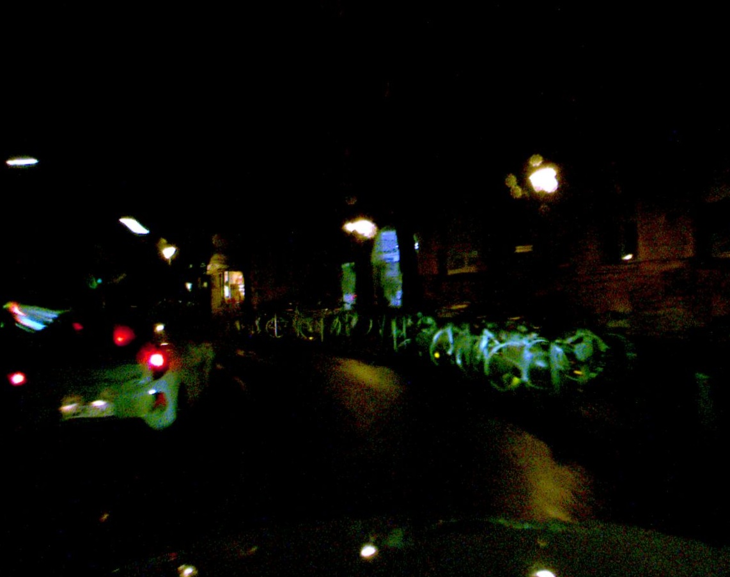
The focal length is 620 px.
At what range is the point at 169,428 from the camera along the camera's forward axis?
6.20 m

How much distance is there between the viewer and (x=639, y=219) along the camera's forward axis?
43.8ft

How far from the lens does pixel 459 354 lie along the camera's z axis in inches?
384

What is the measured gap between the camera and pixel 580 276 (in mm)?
15152

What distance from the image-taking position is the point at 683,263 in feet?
38.6

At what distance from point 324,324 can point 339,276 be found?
8427 millimetres

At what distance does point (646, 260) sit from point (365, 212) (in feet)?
40.7

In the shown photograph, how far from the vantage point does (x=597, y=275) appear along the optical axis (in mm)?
14564

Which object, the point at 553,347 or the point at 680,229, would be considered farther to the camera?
the point at 680,229

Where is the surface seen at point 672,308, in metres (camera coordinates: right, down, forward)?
(6.33, 0.40, 12.26)

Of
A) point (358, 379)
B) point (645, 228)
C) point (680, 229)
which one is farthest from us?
point (645, 228)

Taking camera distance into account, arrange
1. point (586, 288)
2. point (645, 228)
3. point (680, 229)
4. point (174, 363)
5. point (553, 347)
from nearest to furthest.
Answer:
point (174, 363), point (553, 347), point (680, 229), point (645, 228), point (586, 288)

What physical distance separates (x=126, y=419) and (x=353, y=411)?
274cm

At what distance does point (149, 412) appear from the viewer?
619 centimetres

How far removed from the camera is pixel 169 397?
6270mm

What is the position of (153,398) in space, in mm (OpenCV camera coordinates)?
(-2008, 1031, 6173)

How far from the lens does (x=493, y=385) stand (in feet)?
28.7

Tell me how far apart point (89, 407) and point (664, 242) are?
1110cm

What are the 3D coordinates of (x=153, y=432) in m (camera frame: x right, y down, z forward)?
(-1.99, 1.34, 6.15)

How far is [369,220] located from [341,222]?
254 centimetres

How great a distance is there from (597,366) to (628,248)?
253 inches
